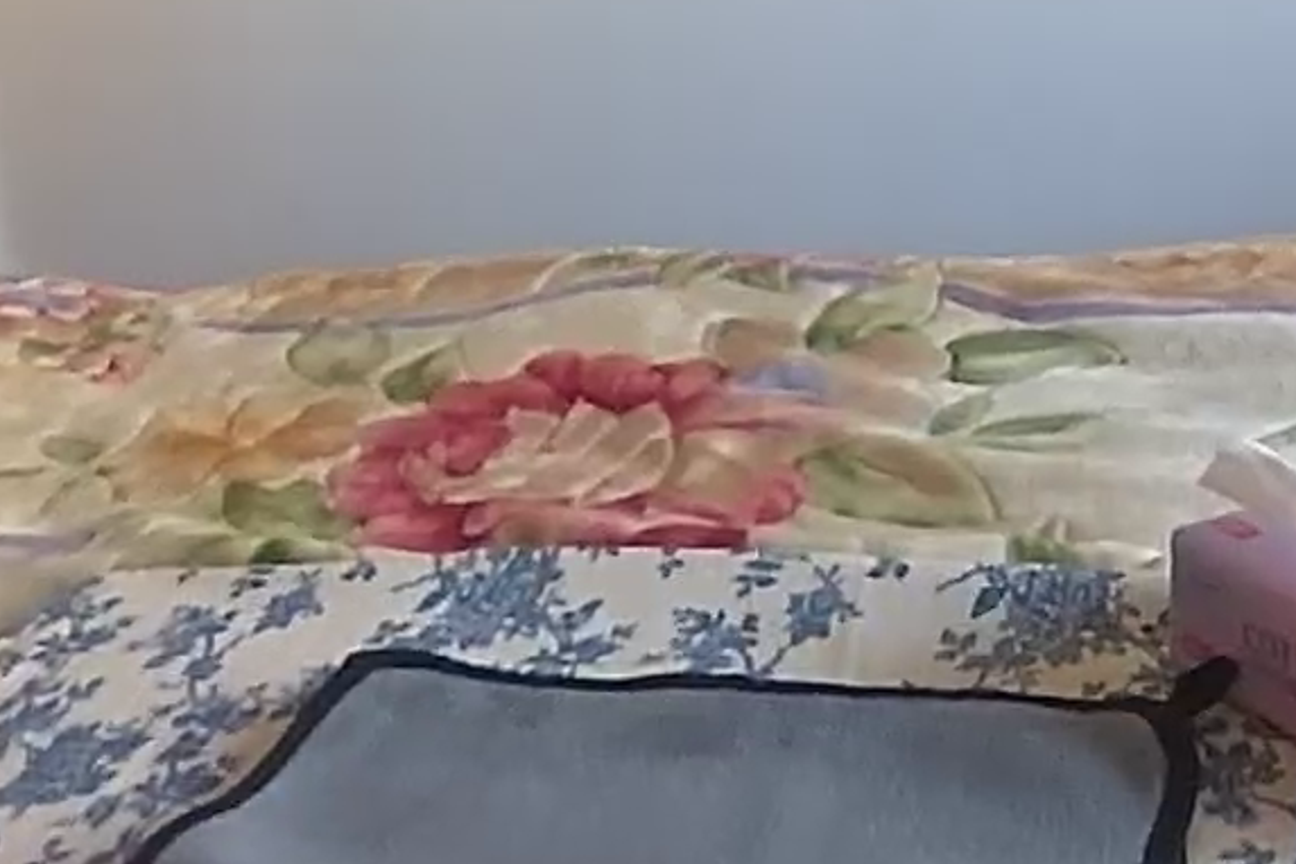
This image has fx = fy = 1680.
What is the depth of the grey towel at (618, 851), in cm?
49.9
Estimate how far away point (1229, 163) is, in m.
1.740
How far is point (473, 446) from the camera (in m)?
0.896
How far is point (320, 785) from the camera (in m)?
0.529
